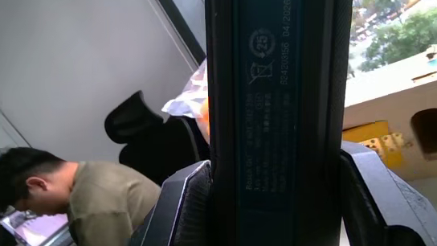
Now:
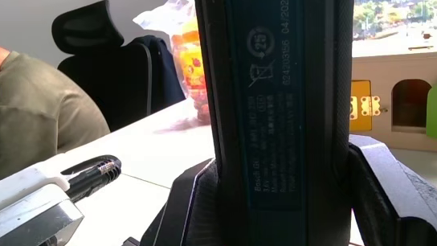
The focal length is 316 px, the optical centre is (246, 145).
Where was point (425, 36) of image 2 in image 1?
[429, 56]
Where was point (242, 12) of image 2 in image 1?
on the gripper
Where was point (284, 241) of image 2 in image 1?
moved
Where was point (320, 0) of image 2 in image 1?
on the gripper
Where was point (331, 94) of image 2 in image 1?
on the gripper
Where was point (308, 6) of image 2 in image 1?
on the gripper
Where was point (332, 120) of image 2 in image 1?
on the gripper
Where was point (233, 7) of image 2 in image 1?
on the gripper
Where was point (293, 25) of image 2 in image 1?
on the gripper
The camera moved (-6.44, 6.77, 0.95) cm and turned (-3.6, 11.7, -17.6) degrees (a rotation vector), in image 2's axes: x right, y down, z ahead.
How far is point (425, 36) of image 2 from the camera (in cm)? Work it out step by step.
Same point in image 1: (429, 56)
Lens distortion: small
Corrected for the turn = (429, 56) rotated by (3.6, -11.7, 17.6) degrees = (373, 90)
Shift in y = 90 − 36 = 54 px
Pixels from centre = 90 − 145 = -55 px
Depth = (focal length × move down − pixels from centre × move ahead) ÷ shift = (316 × 6.77 − (-55) × 0.95) ÷ 54 = (2139.32 − (-52.25)) ÷ 54 = 2191.57 ÷ 54 = 40.6 cm
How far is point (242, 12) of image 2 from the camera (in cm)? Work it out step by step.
Same point in image 1: it moves with the camera, so can't triangulate
Depth by eye ≈ 6.2 cm
